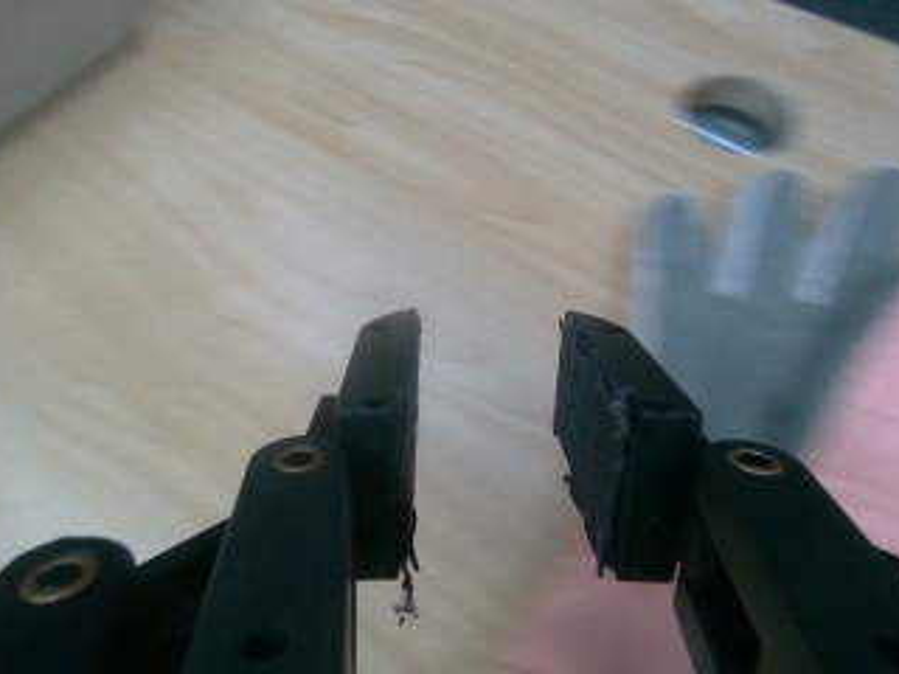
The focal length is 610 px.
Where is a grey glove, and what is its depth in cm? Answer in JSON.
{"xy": [754, 313], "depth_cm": 22.0}
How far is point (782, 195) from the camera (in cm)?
24.2
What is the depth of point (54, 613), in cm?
5.2
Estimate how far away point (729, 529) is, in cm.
6.2
